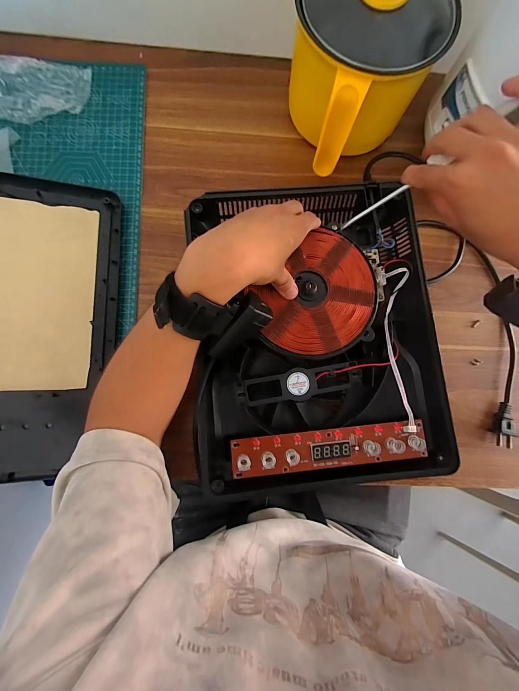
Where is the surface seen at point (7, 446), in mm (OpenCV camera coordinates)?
(-279, 111, 323)

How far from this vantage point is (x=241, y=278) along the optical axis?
0.719 ft

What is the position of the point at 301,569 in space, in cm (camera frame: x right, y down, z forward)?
(4.5, 23.5, 30.5)

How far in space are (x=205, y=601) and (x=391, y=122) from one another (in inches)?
22.48

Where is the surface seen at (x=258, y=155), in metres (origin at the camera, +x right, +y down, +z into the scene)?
(-0.001, -0.269, 0.408)

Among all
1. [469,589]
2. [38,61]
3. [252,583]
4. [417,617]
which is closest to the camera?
[417,617]

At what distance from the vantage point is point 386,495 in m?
0.480

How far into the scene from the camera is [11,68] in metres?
0.369

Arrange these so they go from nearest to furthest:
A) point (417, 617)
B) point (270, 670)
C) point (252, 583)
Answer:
point (270, 670), point (417, 617), point (252, 583)

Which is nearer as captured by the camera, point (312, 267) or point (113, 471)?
point (113, 471)

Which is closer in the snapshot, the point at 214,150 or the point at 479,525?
the point at 214,150

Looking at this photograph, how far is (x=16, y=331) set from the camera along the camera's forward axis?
13.08 inches

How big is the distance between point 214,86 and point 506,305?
0.481m

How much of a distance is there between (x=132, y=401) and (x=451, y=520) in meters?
1.277

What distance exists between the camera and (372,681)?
0.629 feet

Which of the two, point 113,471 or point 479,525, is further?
point 479,525

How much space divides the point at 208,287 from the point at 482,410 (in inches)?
15.08

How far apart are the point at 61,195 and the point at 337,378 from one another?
416 millimetres

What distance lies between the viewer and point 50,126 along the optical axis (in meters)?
0.398

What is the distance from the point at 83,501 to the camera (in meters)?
0.229

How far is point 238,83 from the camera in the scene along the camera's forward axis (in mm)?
427

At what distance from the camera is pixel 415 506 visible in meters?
1.139

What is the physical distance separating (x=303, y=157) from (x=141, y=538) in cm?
47.8
